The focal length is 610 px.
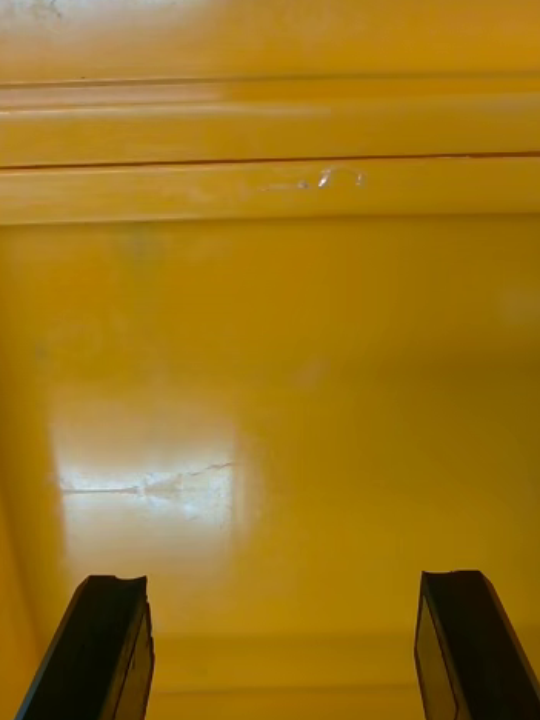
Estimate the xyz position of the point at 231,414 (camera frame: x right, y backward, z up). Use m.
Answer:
(-0.016, -0.264, -0.023)

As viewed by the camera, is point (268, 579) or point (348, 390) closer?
point (348, 390)

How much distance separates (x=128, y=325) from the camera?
24.7 centimetres

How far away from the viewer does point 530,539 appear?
290mm

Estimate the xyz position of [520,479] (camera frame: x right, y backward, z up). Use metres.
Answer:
(0.114, -0.275, -0.054)

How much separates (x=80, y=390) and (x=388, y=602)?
18.2 cm

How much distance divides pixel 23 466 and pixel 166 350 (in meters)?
0.090

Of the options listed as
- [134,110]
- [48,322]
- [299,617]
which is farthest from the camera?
[299,617]

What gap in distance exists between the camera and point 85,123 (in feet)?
0.506

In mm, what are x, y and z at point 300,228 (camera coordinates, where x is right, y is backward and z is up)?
(12, -228, 50)

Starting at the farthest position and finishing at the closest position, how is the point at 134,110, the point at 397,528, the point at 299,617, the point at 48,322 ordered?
the point at 299,617, the point at 397,528, the point at 48,322, the point at 134,110

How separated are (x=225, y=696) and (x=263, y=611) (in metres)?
0.063

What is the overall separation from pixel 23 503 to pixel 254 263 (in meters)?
0.159

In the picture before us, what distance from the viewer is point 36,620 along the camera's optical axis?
0.320 meters

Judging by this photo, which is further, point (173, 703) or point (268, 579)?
point (173, 703)

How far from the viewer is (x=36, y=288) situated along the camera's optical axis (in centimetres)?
24.2

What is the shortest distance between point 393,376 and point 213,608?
154 millimetres

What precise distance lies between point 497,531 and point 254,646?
0.138m

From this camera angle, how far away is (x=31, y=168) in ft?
0.525

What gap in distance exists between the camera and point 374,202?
0.524ft

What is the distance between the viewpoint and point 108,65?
206 mm

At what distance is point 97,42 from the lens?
20.3cm

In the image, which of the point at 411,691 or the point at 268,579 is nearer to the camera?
the point at 268,579
